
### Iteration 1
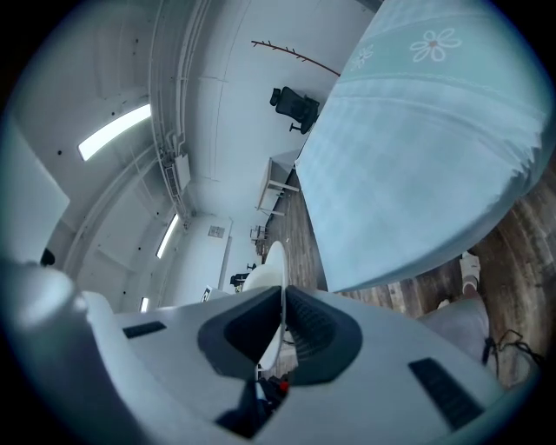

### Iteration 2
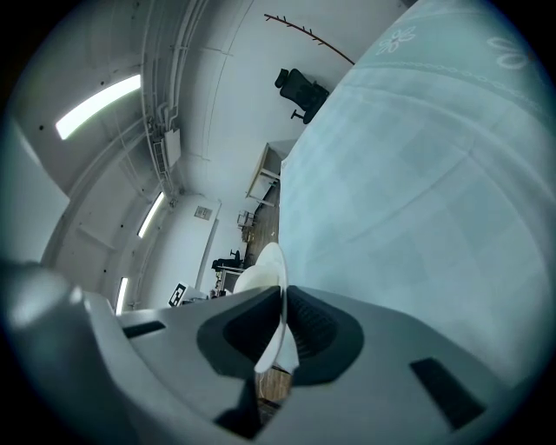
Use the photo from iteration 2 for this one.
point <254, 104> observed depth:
2.01 metres
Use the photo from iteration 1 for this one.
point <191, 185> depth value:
3.73 metres
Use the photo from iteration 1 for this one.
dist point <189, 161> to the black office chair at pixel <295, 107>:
3.12 metres
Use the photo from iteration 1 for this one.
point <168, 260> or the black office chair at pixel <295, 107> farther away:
point <168, 260>
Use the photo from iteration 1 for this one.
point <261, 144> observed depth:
2.79 metres
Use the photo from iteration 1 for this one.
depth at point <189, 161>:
3.09 metres
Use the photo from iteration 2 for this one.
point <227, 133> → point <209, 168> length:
1.28 metres
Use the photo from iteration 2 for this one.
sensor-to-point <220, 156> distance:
3.09 metres
